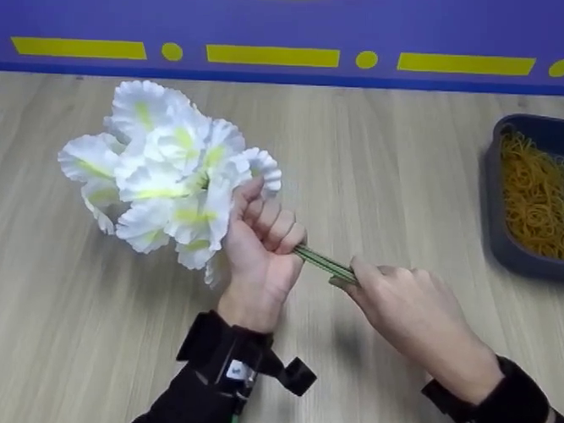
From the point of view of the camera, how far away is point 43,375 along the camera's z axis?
19.85 inches

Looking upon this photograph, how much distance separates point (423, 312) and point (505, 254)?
259 mm

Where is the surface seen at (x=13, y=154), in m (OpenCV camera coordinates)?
(-0.412, -0.088, 0.677)

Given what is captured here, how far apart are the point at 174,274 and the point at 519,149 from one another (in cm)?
52.9

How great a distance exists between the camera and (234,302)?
0.412m

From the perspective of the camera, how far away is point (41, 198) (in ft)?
2.084

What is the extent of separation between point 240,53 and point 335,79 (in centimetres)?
16.5

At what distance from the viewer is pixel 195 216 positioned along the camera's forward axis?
43.5 centimetres

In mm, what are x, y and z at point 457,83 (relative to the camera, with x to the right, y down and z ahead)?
(298, -217, 770)

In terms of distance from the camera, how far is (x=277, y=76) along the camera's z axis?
2.534 ft

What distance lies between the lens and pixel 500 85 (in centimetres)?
76.9

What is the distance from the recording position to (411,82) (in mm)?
766

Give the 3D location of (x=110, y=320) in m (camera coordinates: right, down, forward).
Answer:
(-0.210, 0.134, 0.542)

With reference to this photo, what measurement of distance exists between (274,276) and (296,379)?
0.093 m

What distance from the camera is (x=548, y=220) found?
1.991 feet

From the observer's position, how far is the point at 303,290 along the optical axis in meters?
0.574

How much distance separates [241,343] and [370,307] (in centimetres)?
12.7
